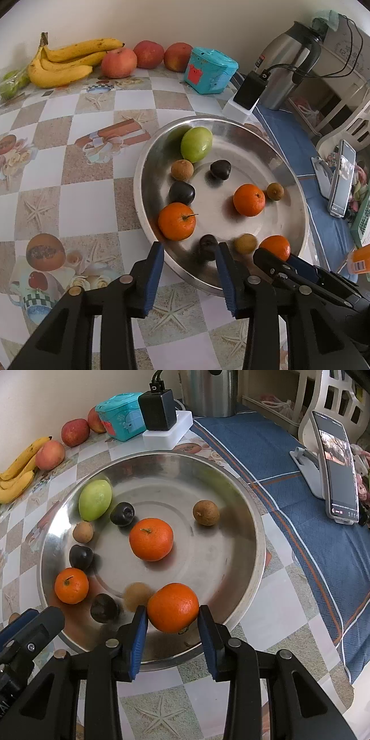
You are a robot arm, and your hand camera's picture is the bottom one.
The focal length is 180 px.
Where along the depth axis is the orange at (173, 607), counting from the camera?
4 inches.
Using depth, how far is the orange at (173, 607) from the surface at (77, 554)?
5 inches.
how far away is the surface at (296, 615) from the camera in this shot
5 inches.
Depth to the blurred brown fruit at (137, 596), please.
6 inches.
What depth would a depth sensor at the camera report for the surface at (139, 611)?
4 inches.
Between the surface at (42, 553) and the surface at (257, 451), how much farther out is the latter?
3 inches.
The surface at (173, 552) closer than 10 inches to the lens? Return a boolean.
True
